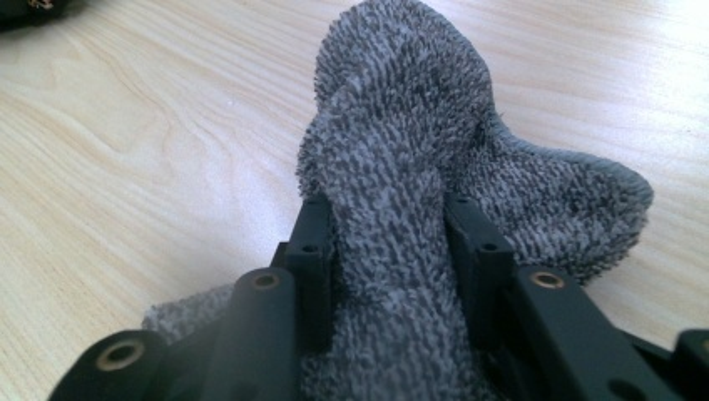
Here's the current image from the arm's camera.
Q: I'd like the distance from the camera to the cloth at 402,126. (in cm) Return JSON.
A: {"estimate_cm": 8.9}
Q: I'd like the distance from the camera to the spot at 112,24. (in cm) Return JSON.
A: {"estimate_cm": 21.6}
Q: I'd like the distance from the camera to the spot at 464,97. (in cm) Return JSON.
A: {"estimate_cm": 9.5}
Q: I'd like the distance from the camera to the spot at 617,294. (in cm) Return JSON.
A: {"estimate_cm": 11.0}
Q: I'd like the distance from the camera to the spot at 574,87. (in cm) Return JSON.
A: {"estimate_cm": 15.8}
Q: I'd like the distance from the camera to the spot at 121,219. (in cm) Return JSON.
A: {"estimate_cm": 14.0}
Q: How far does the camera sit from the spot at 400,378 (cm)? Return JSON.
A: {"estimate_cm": 6.5}
